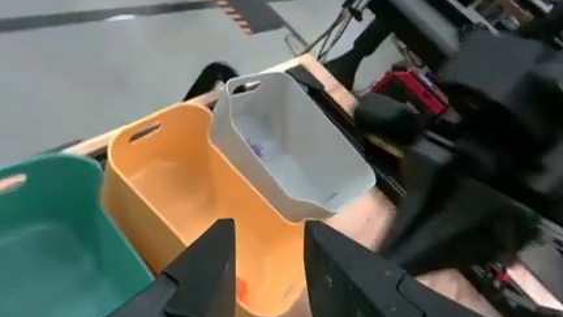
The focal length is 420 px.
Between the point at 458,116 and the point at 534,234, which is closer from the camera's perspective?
the point at 534,234

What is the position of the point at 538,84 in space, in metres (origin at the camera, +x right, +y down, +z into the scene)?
(0.112, -0.032, 0.198)

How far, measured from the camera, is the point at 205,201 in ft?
1.495

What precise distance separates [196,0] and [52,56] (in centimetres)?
117.4

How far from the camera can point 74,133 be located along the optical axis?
4.741 feet

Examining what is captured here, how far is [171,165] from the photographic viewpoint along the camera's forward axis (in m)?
0.456

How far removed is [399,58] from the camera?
3286 millimetres

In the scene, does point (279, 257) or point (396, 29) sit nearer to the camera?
point (279, 257)

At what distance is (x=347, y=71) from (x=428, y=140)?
263.3cm

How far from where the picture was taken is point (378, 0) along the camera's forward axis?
3.244ft

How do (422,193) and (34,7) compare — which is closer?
(422,193)

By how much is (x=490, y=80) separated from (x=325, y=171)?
376mm

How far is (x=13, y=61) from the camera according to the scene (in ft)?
4.887

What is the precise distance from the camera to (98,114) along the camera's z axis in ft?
5.145

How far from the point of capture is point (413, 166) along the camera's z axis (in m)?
0.256

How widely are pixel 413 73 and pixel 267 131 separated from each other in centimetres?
236.0

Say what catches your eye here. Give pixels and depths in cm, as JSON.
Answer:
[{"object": "grey bin", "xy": [297, 150], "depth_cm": 59.6}, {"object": "orange bin", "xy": [190, 205], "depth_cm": 44.2}]

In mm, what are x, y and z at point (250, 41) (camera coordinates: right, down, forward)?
(-197, -729, 2634)
